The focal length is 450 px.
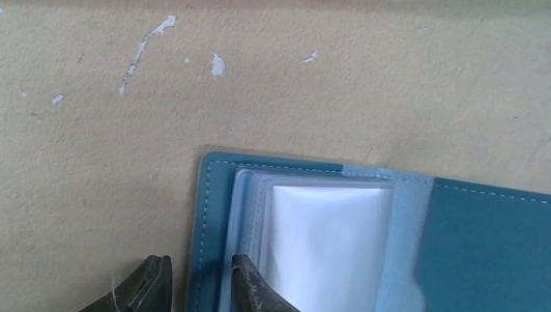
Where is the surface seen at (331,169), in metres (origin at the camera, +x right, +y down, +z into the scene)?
(0.022, 0.006, 0.180)

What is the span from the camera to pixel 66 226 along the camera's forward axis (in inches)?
5.25

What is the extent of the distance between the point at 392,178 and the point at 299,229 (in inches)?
1.95

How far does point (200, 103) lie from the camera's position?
15.1 centimetres

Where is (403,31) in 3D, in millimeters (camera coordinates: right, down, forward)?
(50, -49, 190)

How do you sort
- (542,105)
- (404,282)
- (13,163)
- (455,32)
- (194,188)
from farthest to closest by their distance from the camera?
(542,105) → (455,32) → (404,282) → (194,188) → (13,163)

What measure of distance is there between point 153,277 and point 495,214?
4.71 inches

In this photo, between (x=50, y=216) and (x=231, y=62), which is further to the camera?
(x=231, y=62)

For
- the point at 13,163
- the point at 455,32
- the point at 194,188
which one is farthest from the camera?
the point at 455,32

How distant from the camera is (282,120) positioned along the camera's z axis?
0.548ft

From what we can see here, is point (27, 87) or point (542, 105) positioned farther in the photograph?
point (542, 105)

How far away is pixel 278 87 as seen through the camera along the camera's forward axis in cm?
16.5

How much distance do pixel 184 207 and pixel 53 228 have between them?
0.043 metres

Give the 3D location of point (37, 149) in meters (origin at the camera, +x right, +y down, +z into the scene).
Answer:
(-0.072, -0.002, 0.128)

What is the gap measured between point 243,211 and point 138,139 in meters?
0.044

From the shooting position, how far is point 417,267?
178 mm

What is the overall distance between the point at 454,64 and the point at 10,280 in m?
0.192

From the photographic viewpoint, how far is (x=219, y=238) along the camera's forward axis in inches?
6.11

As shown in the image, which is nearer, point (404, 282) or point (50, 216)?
point (50, 216)

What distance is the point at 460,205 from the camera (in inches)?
6.73

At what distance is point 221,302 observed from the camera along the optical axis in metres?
0.155

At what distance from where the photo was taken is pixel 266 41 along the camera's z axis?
0.161 m

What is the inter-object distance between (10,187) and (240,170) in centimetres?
7.4
